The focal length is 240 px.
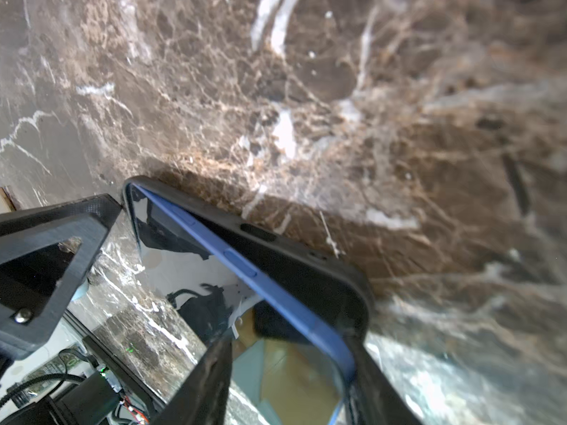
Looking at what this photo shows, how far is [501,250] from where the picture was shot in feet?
0.215

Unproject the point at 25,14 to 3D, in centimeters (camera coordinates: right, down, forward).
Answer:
(-16.9, -12.2, 15.8)

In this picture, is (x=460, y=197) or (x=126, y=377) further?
(x=126, y=377)

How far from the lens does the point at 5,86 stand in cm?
22.4

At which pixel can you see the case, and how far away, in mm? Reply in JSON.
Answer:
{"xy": [296, 258], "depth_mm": 94}

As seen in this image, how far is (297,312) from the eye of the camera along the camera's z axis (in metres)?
0.083

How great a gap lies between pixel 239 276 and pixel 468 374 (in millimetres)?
89

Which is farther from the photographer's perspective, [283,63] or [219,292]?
[219,292]

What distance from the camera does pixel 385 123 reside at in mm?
70

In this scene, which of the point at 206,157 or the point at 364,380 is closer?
the point at 364,380

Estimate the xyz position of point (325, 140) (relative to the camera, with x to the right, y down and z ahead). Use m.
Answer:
(0.014, -0.023, 0.081)

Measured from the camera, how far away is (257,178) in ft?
0.337

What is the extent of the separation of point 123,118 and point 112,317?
278mm

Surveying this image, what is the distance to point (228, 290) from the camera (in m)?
0.105

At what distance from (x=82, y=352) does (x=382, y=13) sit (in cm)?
62.3

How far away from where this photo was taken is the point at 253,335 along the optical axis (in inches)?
3.97

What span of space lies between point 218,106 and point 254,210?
1.75 inches

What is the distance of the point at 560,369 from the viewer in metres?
0.068
